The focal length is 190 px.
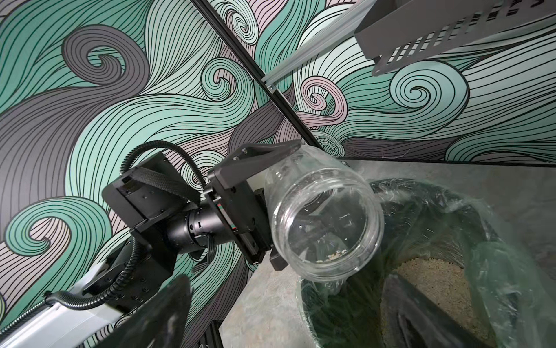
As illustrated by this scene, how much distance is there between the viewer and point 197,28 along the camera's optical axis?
603 mm

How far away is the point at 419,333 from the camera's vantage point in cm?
7.4

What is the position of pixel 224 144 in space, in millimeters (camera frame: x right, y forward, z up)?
(-202, 676, 89)

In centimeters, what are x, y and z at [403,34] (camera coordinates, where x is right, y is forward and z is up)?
(13.4, 21.7, 14.3)

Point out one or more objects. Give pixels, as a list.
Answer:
- jar [324,217]

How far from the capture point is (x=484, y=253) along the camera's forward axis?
15.2cm

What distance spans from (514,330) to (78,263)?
2.605ft

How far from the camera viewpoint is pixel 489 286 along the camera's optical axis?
5.50 inches

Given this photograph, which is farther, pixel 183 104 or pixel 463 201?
pixel 183 104

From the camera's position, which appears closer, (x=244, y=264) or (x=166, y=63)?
(x=166, y=63)

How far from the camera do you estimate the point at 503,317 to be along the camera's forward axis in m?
0.13

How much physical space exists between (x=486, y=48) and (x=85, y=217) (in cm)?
91.2

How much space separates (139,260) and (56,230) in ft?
1.62

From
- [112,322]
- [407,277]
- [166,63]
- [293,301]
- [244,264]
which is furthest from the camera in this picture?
[244,264]

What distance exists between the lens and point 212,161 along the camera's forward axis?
66.0cm

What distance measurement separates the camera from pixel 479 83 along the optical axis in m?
0.35

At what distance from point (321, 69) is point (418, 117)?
26.9 cm

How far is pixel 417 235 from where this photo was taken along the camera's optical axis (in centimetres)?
26.7
